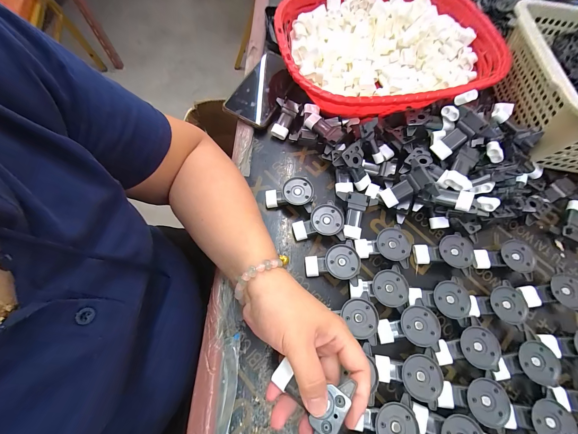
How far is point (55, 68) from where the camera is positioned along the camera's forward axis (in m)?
0.193

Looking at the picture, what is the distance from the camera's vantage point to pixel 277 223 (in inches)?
14.12

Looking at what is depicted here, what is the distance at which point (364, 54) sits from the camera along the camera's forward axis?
43.8 centimetres

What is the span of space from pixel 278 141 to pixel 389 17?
0.984 ft

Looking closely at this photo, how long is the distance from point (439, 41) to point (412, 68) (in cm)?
5.8

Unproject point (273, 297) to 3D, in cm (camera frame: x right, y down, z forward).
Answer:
(-1.4, 7.1, 22.1)

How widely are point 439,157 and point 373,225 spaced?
0.131 meters

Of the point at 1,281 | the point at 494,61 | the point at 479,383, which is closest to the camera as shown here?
the point at 1,281

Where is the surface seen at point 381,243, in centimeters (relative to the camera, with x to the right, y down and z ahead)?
(12.1, 3.4, 32.7)

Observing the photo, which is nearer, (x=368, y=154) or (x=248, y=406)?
(x=248, y=406)

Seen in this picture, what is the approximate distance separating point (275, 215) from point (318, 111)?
190mm

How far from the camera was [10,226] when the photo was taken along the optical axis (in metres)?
0.148

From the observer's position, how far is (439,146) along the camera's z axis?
345 millimetres

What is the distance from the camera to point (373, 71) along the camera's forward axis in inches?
17.81

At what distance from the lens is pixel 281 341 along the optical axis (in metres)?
0.205

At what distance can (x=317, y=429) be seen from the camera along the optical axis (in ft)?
0.640

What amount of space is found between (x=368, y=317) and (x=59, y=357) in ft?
0.908

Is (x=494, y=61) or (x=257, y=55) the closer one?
(x=494, y=61)

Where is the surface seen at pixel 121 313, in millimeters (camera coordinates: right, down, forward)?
(-145, 84, 217)

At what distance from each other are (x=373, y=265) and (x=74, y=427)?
32.3 centimetres

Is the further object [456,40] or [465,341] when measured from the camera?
[456,40]

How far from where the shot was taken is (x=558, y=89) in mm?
399

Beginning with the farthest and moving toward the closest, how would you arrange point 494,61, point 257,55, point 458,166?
point 257,55 > point 494,61 > point 458,166
